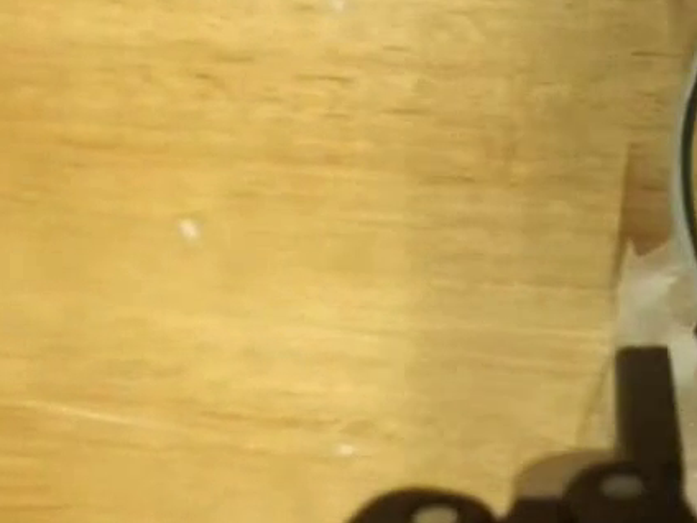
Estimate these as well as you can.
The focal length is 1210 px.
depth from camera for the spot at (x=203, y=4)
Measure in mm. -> About 314 mm.
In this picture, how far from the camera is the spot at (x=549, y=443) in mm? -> About 351 mm.
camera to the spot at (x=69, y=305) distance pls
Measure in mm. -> About 364 mm.
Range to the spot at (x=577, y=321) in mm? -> About 330 mm.
